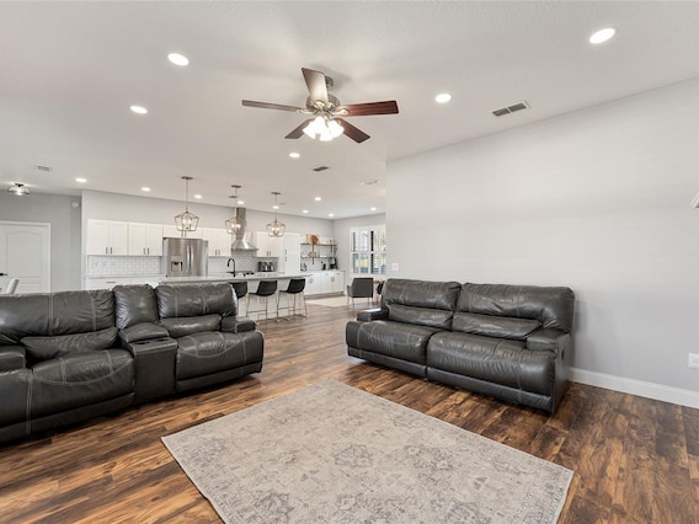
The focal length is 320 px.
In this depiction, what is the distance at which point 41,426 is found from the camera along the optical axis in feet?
7.94

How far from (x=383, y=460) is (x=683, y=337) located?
294 cm

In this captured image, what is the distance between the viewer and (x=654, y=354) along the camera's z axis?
9.38ft

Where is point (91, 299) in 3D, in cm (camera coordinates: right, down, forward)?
(-250, 37, 323)

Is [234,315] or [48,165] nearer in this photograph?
[234,315]

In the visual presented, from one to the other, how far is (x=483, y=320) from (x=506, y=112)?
90.2 inches

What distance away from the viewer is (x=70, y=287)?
8.16 meters

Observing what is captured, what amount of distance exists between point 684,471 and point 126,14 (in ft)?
14.8

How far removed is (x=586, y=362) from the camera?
3.24 m

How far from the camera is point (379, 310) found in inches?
173

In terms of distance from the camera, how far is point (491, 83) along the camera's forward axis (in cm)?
283

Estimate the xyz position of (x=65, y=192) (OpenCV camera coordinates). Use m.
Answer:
(-6.43, -1.58, 7.59)

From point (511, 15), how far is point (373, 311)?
3.30m

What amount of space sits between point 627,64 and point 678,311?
220cm

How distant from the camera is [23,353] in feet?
8.52

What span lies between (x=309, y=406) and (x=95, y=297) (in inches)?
93.8

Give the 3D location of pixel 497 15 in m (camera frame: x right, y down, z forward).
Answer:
(0.97, -1.60, 2.02)

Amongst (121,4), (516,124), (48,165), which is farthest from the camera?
(48,165)

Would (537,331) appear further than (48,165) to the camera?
No

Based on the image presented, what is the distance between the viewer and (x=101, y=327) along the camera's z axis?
3.18 m

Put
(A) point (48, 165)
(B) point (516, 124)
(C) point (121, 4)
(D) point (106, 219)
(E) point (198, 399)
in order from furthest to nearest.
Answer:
(D) point (106, 219) > (A) point (48, 165) > (B) point (516, 124) > (E) point (198, 399) > (C) point (121, 4)

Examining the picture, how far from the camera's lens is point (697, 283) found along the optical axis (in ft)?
8.72

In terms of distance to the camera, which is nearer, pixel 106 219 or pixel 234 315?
pixel 234 315
